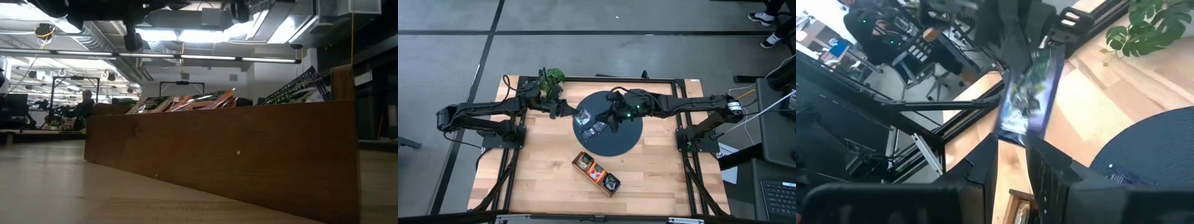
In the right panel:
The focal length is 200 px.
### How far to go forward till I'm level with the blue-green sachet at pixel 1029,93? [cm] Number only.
4.4

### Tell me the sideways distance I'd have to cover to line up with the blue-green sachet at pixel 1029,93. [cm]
1.4 right

